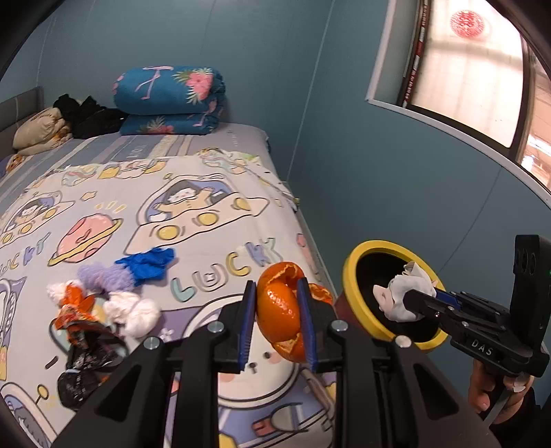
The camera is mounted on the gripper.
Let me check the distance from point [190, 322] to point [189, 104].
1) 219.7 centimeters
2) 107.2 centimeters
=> 2
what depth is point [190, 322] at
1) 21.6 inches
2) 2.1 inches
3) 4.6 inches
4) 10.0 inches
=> 4
